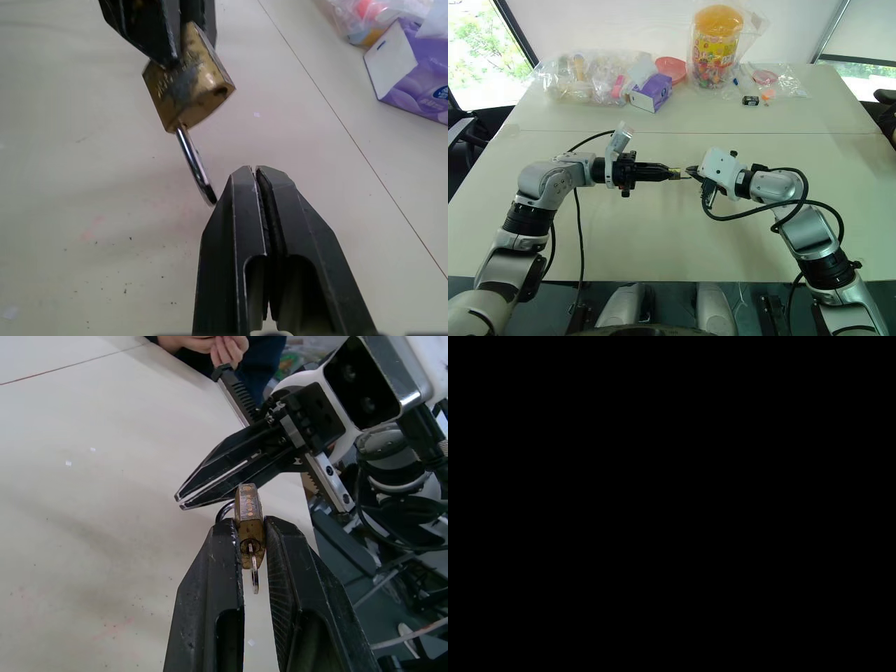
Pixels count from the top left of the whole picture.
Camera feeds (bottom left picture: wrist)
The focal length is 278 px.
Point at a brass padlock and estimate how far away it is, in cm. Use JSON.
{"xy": [248, 519], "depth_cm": 9.7}
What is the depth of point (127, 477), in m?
0.259
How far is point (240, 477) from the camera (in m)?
0.132
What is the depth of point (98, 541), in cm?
19.6
